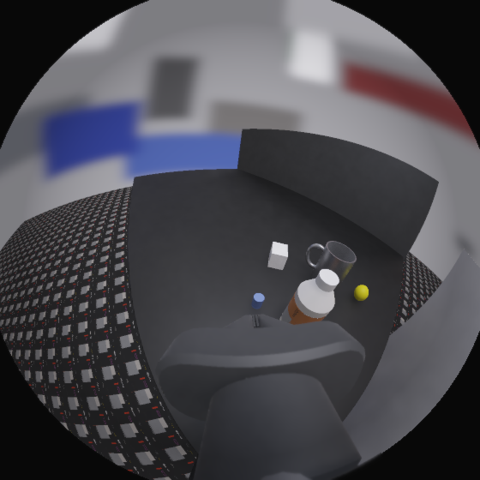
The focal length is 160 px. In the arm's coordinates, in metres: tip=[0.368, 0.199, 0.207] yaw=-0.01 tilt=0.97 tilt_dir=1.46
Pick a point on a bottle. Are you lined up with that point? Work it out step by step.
Bottle: at (312, 299)
Where the gripper would land, going straight down: (239, 352)
Gap right in the picture ≈ 0.084 m
Gap up in the picture ≈ 0.037 m
Picture right, in the arm's axes = (cos(yaw), sin(yaw)) = (cos(-0.01), sin(-0.01)) = (1.000, -0.010)
Picture up, in the arm's axes = (-sin(yaw), cos(yaw)) = (0.010, 1.000)
Move = gap right × picture right + gap up × picture up = 0.084 × (1.000, -0.010) + 0.037 × (0.010, 1.000) = (0.084, 0.036) m
Target = tip + move = (0.368, 0.199) + (0.084, 0.036) = (0.452, 0.235) m
Distance to move = √(0.084² + 0.036²) = 0.091 m
Lined up (within 0.02 m)? 0.091 ≥ 0.02, so no
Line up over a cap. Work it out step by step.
Cap: at (257, 301)
Where the gripper would land, going straight down: (239, 352)
Gap right in the picture ≈ 0.029 m
Gap up in the picture ≈ 0.085 m
Picture right, in the arm's axes = (cos(yaw), sin(yaw)) = (cos(-0.01), sin(-0.01)) = (1.000, -0.010)
Picture up, in the arm's axes = (-sin(yaw), cos(yaw)) = (0.010, 1.000)
Move = gap right × picture right + gap up × picture up = 0.029 × (1.000, -0.010) + 0.085 × (0.010, 1.000) = (0.030, 0.085) m
Target = tip + move = (0.368, 0.199) + (0.030, 0.085) = (0.398, 0.284) m
Distance to move = √(0.030² + 0.085²) = 0.090 m
Already lined up (within 0.02 m)? 0.090 ≥ 0.02, so no
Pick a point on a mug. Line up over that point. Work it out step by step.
Mug: at (332, 260)
Where the gripper would land, going straight down: (239, 352)
Gap right in the picture ≈ 0.179 m
Gap up in the picture ≈ 0.142 m
Picture right, in the arm's axes = (cos(yaw), sin(yaw)) = (cos(-0.01), sin(-0.01)) = (1.000, -0.010)
Picture up, in the arm's axes = (-sin(yaw), cos(yaw)) = (0.010, 1.000)
Move = gap right × picture right + gap up × picture up = 0.179 × (1.000, -0.010) + 0.142 × (0.010, 1.000) = (0.180, 0.140) m
Target = tip + move = (0.368, 0.199) + (0.180, 0.140) = (0.548, 0.339) m
Distance to move = √(0.180² + 0.140²) = 0.228 m
Already lined up (within 0.02 m)? 0.228 ≥ 0.02, so no
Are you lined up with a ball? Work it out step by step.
Ball: at (361, 292)
Where the gripper would land, going straight down: (239, 352)
Gap right in the picture ≈ 0.280 m
Gap up in the picture ≈ 0.093 m
Picture right, in the arm's axes = (cos(yaw), sin(yaw)) = (cos(-0.01), sin(-0.01)) = (1.000, -0.010)
Picture up, in the arm's axes = (-sin(yaw), cos(yaw)) = (0.010, 1.000)
Move = gap right × picture right + gap up × picture up = 0.280 × (1.000, -0.010) + 0.093 × (0.010, 1.000) = (0.281, 0.090) m
Target = tip + move = (0.368, 0.199) + (0.281, 0.090) = (0.649, 0.289) m
Distance to move = √(0.281² + 0.090²) = 0.295 m
Lined up (within 0.02 m)? 0.295 ≥ 0.02, so no
